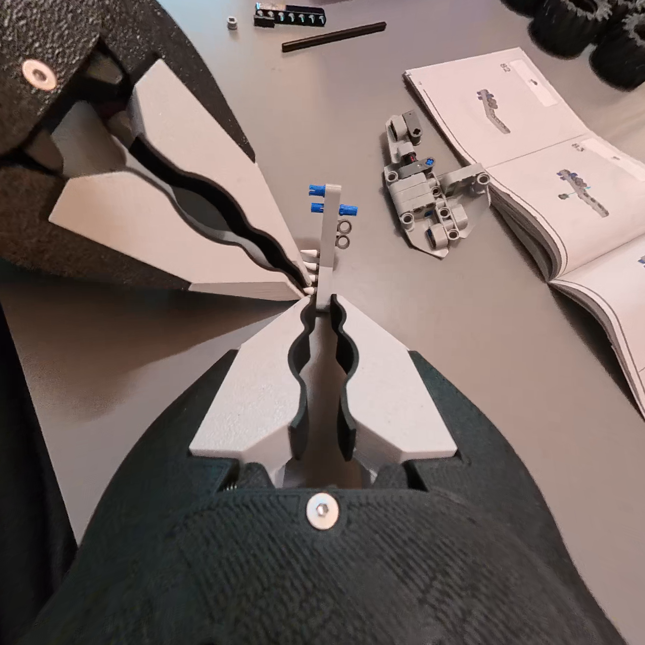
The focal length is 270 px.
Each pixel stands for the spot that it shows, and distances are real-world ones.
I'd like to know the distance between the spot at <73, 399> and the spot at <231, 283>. distance from the spot at <73, 399> to the spot at <231, 283> is roughly 3.8 inches
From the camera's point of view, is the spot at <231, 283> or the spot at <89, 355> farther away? From the camera's viewpoint, the farther of the spot at <89, 355> and the spot at <231, 283> is the spot at <89, 355>.
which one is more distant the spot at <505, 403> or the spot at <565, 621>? Of the spot at <505, 403> and the spot at <565, 621>, the one sitting further away is the spot at <505, 403>.
